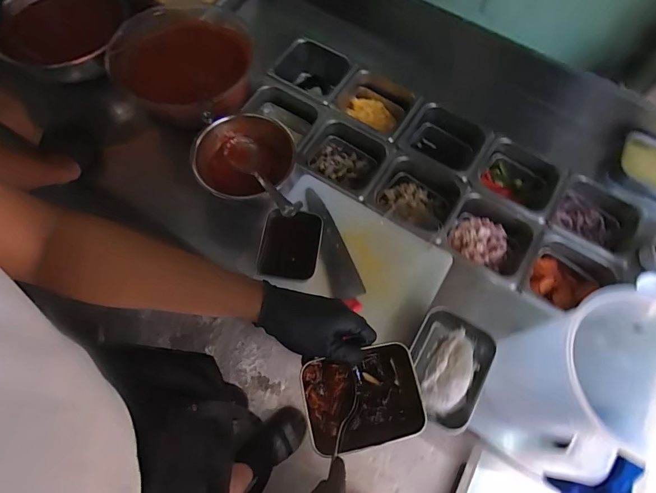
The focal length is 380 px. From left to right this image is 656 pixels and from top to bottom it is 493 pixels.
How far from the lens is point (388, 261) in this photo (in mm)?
779

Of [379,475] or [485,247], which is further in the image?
[379,475]

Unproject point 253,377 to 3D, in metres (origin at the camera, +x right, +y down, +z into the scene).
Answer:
(-0.270, 0.474, 1.378)

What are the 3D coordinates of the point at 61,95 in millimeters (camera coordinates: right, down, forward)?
(-574, -324, 816)

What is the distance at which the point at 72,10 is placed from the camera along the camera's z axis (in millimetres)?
847

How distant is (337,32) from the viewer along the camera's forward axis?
1007 millimetres

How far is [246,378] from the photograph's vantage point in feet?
4.532

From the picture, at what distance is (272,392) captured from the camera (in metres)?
1.347

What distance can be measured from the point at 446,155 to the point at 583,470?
0.716 metres

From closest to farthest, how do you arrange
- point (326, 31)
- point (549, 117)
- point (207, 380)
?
1. point (207, 380)
2. point (549, 117)
3. point (326, 31)

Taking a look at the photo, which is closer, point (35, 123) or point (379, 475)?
point (35, 123)

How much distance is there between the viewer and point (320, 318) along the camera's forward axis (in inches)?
16.78

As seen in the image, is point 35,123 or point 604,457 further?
point 35,123

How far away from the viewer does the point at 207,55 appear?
854 millimetres

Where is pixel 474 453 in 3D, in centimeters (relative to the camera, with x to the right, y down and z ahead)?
(47.2, 66.8, 122.2)

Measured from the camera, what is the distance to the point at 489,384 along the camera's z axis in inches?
24.44

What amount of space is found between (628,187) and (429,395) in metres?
0.617

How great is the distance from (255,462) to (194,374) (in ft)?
2.123

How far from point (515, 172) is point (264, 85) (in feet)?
2.017

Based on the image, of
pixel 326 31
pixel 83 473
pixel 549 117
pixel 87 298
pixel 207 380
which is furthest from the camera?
pixel 326 31

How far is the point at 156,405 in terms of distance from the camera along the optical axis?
0.599 meters

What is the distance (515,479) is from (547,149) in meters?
0.959

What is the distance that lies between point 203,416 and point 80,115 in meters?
0.680
